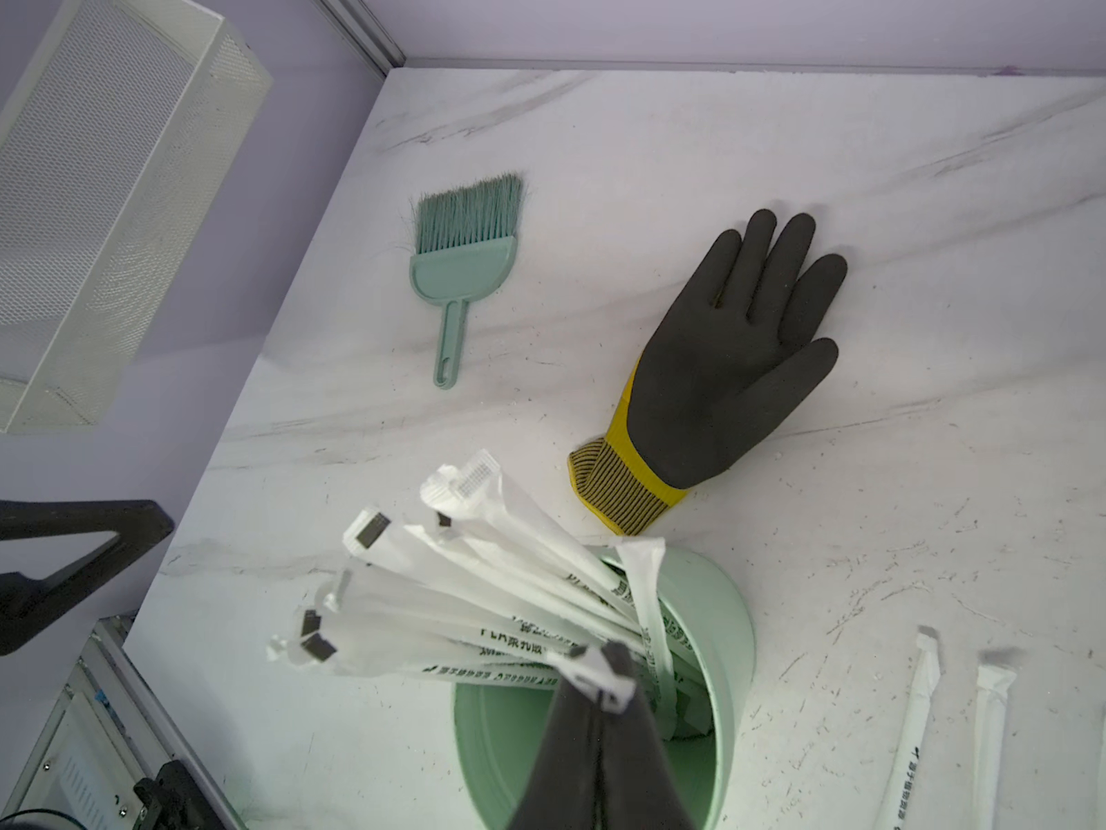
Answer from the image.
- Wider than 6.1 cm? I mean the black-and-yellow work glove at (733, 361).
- yes
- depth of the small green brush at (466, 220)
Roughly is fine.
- 45 cm
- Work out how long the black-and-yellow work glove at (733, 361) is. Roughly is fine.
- 21 cm
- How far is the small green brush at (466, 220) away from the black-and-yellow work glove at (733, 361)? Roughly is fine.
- 29 cm
